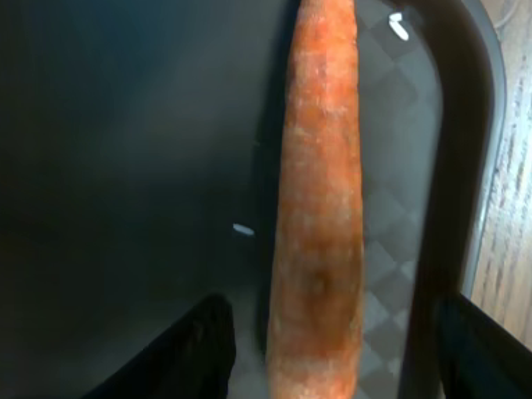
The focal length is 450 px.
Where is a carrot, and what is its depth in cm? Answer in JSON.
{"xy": [316, 321], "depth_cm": 11.8}
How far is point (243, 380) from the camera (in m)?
0.154
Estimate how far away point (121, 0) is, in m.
0.131
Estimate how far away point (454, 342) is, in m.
0.074
